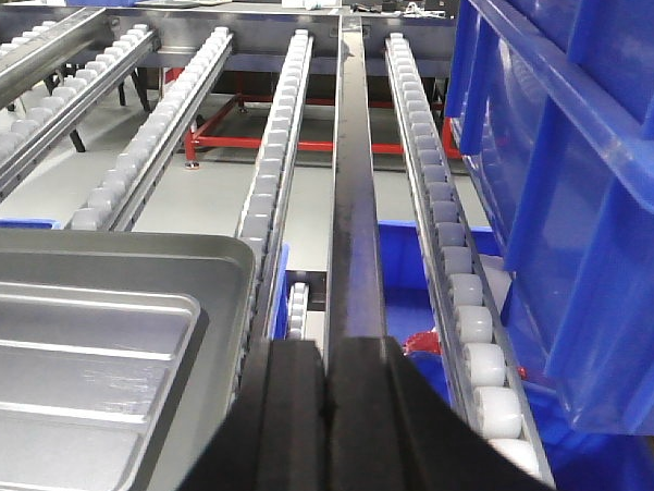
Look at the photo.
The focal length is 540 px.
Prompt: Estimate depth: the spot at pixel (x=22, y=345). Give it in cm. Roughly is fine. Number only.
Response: 33

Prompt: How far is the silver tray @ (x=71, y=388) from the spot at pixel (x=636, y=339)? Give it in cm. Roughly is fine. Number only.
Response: 30

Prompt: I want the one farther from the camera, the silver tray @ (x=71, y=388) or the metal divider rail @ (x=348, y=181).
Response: metal divider rail

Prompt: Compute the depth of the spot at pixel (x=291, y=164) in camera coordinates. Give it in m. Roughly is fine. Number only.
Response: 0.59

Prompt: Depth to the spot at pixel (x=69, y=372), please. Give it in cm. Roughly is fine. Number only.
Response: 32

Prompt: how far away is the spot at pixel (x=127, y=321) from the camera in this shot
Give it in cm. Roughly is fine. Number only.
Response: 35

